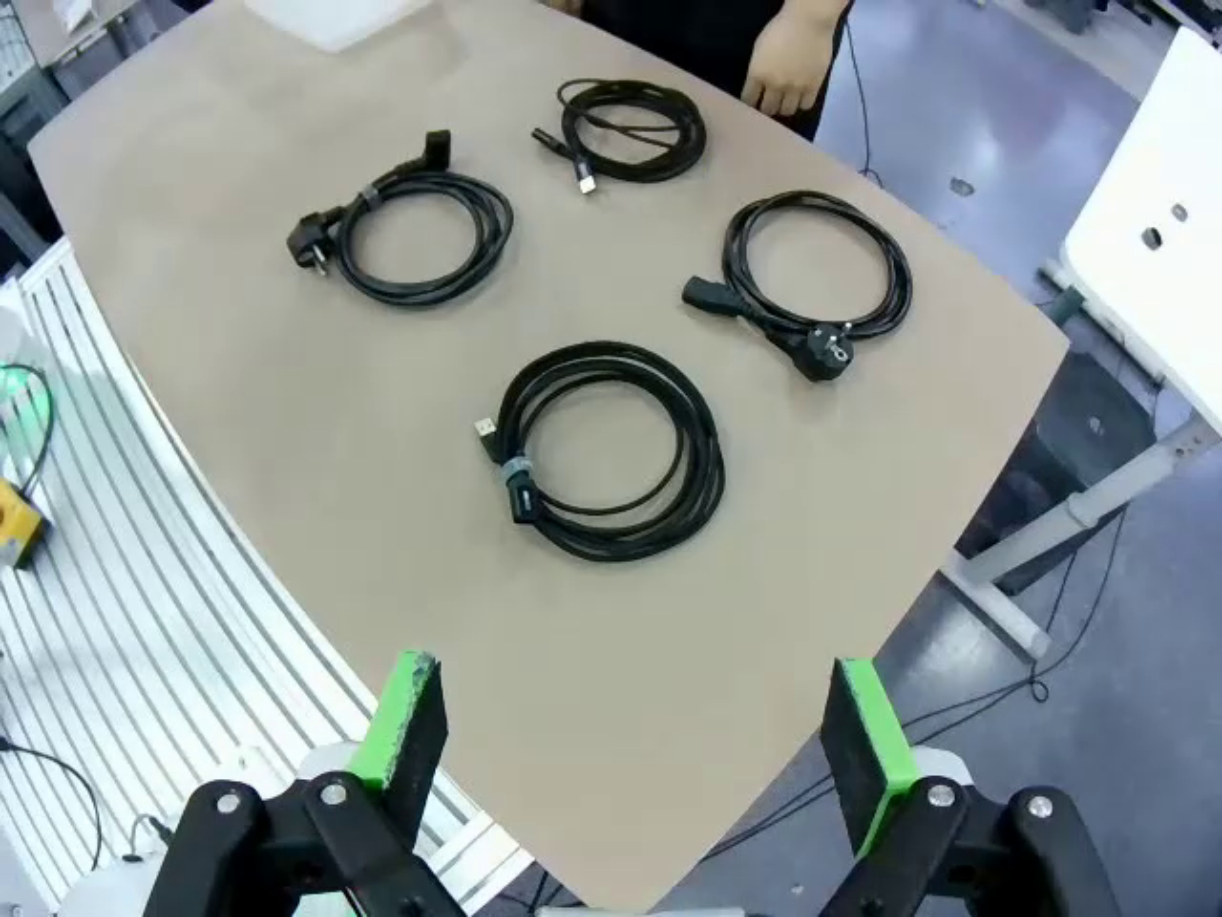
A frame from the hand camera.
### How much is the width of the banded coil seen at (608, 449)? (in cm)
I'd say 14.9 cm.

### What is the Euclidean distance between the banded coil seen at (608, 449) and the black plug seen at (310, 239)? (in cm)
They're about 30.8 cm apart.

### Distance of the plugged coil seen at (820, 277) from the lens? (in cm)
53.5 cm.

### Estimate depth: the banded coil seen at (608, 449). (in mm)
About 479 mm.

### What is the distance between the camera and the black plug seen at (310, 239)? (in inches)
It's roughly 20.2 in from the lens.

